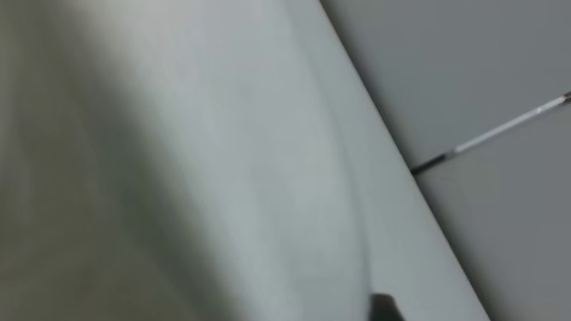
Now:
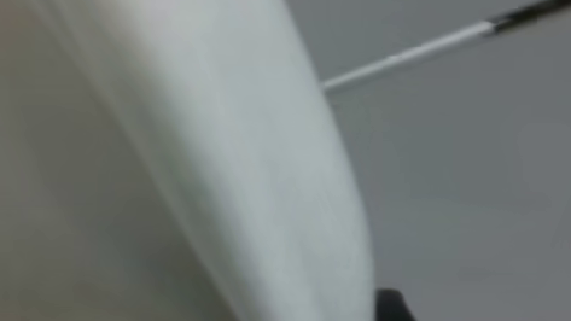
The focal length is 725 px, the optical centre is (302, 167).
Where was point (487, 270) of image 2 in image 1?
out of view
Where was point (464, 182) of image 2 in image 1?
[551, 204]
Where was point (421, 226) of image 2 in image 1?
[529, 233]
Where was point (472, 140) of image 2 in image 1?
[552, 177]
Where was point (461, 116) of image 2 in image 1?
[543, 163]
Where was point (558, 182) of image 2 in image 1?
out of view
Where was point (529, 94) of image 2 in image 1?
out of view
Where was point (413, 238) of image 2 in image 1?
[525, 242]
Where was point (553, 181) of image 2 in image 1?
out of view
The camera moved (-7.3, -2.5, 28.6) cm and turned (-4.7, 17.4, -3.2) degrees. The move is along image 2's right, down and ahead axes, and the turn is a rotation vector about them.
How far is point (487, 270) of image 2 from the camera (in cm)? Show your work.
Same point in image 1: out of view, so can't triangulate
Depth by eye: about 40.7 cm
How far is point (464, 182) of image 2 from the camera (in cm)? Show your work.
Same point in image 1: (551, 204)
Lens distortion: small
Without the rotation = (551, 204) rotated by (4.7, -17.4, 3.2) degrees = (321, 151)
Disparity in x = 321 - 464 = -143 px
Pixels from centre = 321 - 302 = 19 px
Depth = (focal length * move right - pixels from centre * move ahead) / disparity = (725 * (-7.3) - 19 * 28.6) / (-143) = (-5292.5 - 543.4) / (-143) = -5835.9 / (-143) = 40.8 cm
